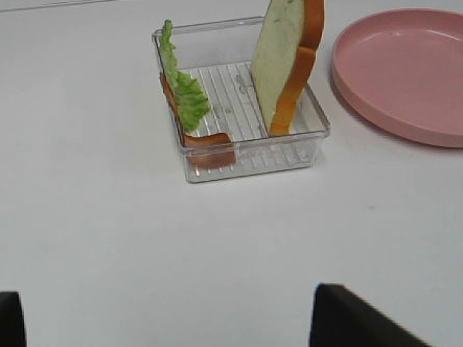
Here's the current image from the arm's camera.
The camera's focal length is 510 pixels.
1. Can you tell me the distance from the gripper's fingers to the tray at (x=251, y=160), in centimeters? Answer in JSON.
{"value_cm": 35.5}
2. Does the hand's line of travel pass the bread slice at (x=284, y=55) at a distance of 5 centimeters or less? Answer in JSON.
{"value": false}
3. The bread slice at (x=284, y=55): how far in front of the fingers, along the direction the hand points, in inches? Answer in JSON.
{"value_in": 14.8}
